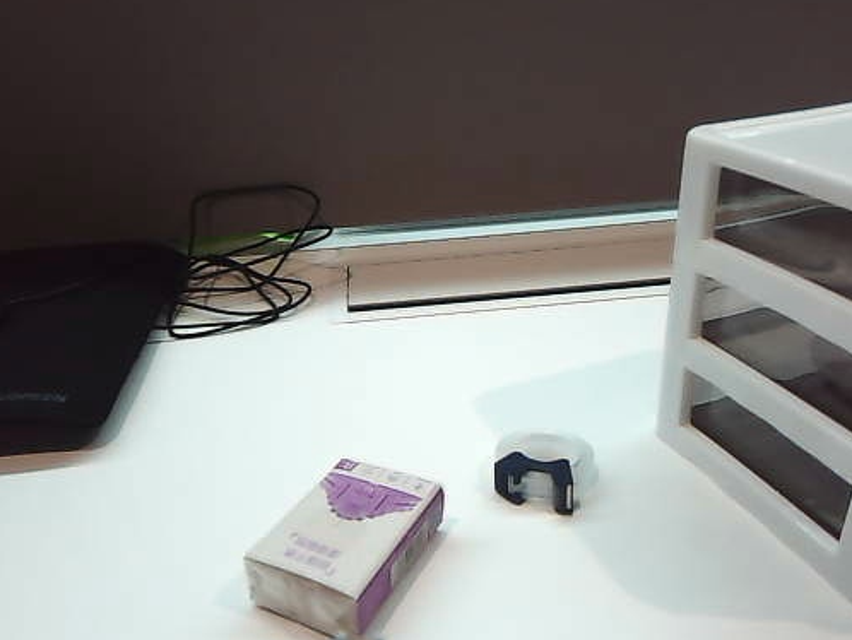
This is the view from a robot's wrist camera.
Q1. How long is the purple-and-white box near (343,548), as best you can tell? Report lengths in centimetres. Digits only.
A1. 8

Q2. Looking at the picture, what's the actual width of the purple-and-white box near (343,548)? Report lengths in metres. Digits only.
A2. 0.05

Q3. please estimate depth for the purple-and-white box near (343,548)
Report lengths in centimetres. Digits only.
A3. 31

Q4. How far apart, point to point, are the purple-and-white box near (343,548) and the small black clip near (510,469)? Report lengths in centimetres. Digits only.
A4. 10

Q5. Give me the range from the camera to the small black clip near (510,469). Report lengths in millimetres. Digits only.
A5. 367

